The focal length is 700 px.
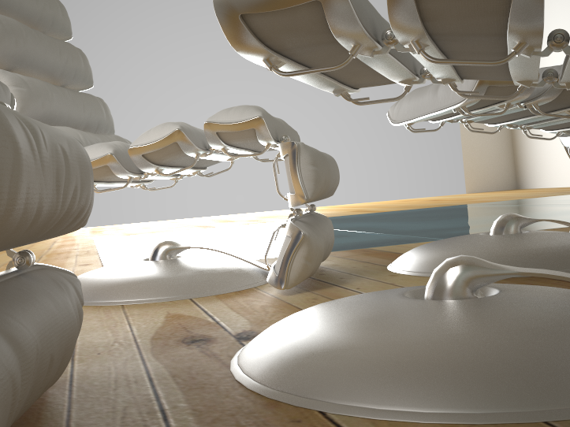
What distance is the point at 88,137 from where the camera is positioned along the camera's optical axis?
1606mm

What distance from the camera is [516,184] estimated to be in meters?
8.23

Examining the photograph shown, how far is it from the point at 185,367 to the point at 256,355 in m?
0.11

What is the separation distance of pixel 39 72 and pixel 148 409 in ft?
4.03

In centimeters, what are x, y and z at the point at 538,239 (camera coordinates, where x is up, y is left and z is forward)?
(-5, -54, 154)

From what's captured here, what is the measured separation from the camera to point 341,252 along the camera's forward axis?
2195 mm

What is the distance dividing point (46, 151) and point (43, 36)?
4.14 ft

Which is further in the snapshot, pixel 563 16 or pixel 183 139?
pixel 563 16

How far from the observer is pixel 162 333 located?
1090 millimetres

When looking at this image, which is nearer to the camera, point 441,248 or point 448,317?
point 448,317

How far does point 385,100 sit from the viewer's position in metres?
1.05

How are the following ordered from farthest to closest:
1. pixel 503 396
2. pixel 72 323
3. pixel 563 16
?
pixel 563 16 > pixel 72 323 > pixel 503 396

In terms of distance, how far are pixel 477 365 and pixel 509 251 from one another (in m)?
0.88

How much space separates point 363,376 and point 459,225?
2.39m

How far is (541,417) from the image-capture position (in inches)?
23.7

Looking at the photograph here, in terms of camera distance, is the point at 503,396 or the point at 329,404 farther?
the point at 329,404

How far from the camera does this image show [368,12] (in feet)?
2.36

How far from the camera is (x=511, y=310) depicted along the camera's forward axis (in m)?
0.77

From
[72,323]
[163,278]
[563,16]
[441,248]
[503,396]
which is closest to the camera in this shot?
[503,396]

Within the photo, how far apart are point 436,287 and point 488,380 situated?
0.72 feet

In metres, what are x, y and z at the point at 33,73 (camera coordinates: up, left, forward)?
(0.35, 0.62, 1.68)

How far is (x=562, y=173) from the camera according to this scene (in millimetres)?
7468

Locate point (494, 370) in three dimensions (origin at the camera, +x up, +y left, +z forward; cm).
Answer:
(-14, -19, 64)
